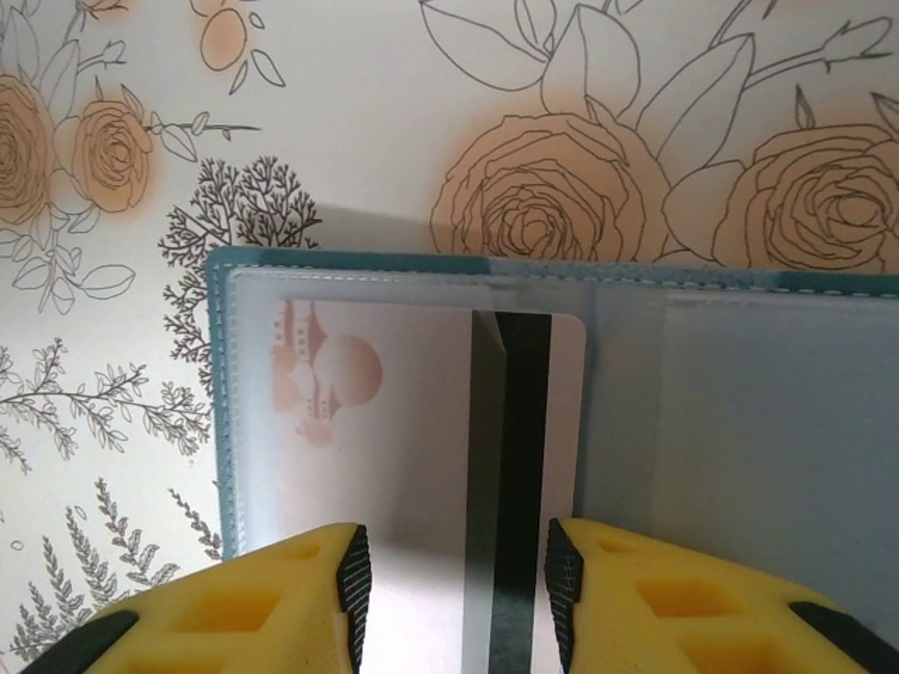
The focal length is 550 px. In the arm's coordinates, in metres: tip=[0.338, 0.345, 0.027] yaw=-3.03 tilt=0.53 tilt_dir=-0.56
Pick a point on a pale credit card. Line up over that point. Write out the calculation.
Pale credit card: pixel (408, 421)
Going straight down, the gripper lands at: (466, 538)
Offset right in the picture ~ -0.010 m
Offset up in the picture ~ 0.021 m
Picture right, in the arm's axes = (cos(yaw), sin(yaw)) = (cos(-3.03), sin(-3.03)) = (-0.994, -0.111)
Picture up, in the arm's axes = (-sin(yaw), cos(yaw)) = (0.111, -0.994)
Move = offset right * picture right + offset up * picture up = -0.010 * (-0.994, -0.111) + 0.021 * (0.111, -0.994) = (0.012, -0.020) m
New position = tip + move = (0.338, 0.345) + (0.012, -0.020) = (0.350, 0.325) m
Distance to move = sqrt(0.012**2 + (-0.020)**2) = 0.023 m
Lined up before moving (within 0.02 m)? 0.023 >= 0.02, so no
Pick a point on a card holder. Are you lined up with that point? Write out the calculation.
Card holder: pixel (759, 450)
Going straight down, the gripper lands at: (466, 538)
Offset right in the picture ~ 0.045 m
Offset up in the picture ~ 0.021 m
Picture right, in the arm's axes = (cos(yaw), sin(yaw)) = (cos(-3.03), sin(-3.03)) = (-0.994, -0.111)
Picture up, in the arm's axes = (-sin(yaw), cos(yaw)) = (0.111, -0.994)
Move = offset right * picture right + offset up * picture up = 0.045 * (-0.994, -0.111) + 0.021 * (0.111, -0.994) = (-0.042, -0.026) m
New position = tip + move = (0.338, 0.345) + (-0.042, -0.026) = (0.296, 0.319) m
Distance to move = sqrt((-0.042)**2 + (-0.026)**2) = 0.049 m
Lined up (within 0.02 m)? 0.049 >= 0.02, so no
